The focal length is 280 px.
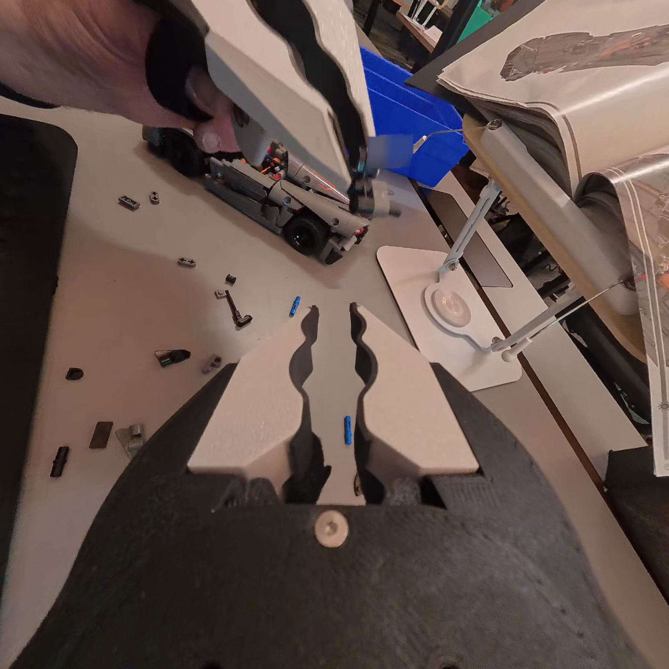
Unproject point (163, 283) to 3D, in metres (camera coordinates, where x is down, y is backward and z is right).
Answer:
(-0.045, -0.250, -0.153)

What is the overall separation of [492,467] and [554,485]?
0.346 metres

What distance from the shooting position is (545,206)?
0.760 feet

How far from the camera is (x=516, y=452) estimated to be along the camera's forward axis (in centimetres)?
6.7

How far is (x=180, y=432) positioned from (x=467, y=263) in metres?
0.516

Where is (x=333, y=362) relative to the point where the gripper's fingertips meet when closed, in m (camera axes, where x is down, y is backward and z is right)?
(0.043, -0.125, -0.001)

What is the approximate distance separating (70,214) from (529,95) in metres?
0.415

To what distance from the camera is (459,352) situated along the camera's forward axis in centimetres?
35.2

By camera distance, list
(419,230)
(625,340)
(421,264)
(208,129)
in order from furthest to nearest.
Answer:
(419,230)
(421,264)
(625,340)
(208,129)

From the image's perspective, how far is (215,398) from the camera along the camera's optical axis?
80 mm

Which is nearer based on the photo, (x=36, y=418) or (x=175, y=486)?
(x=175, y=486)

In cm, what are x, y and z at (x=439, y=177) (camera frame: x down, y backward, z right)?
(-31.9, -57.1, 21.4)

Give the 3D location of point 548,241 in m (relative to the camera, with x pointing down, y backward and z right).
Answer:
(-0.080, -0.240, 0.183)

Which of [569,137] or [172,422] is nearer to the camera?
[172,422]

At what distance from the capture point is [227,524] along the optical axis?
50 mm

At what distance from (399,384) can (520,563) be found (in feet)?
0.154

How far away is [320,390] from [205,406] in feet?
0.602

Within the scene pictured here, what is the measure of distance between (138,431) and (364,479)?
0.551ft

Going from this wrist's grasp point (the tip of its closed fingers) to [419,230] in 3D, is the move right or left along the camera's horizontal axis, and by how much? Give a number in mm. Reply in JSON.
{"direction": "right", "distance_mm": 144}

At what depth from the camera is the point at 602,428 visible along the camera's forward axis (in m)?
0.393

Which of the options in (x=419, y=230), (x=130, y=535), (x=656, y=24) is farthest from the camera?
(x=419, y=230)

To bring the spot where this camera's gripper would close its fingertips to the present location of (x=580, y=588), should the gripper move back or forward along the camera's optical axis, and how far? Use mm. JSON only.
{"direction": "back", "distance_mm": 106}

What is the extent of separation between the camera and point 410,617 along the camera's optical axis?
0.132 ft

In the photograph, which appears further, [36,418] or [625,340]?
[625,340]

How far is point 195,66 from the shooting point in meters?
0.112

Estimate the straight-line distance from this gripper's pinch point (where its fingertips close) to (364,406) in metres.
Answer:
0.082

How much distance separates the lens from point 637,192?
17.5cm
